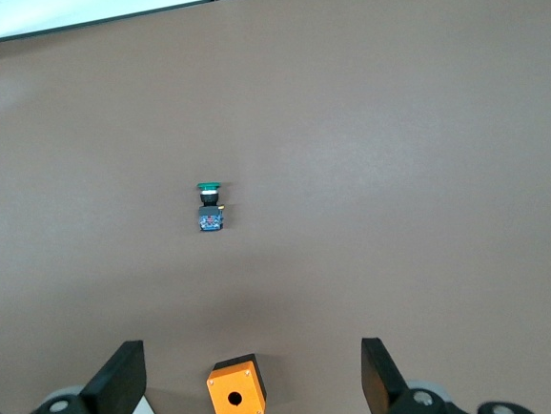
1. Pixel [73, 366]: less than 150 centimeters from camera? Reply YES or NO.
YES
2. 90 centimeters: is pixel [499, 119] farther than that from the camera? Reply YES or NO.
NO
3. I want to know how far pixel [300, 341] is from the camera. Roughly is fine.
62 centimeters
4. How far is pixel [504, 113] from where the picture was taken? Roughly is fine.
59 centimeters
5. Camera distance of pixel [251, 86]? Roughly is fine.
62 centimeters
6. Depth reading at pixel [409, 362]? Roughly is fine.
61 centimeters
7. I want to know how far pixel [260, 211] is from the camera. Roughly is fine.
62 centimeters
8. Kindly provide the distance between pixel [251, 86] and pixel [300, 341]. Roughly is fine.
44 centimeters
